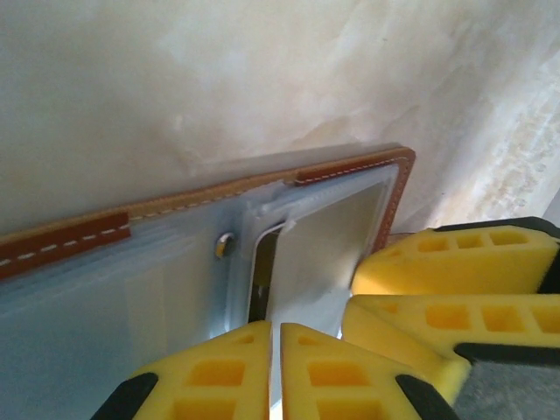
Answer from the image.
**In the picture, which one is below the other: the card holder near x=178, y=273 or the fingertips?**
the fingertips

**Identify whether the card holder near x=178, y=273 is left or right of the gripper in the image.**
left

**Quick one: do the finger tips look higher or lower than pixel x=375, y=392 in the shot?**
higher

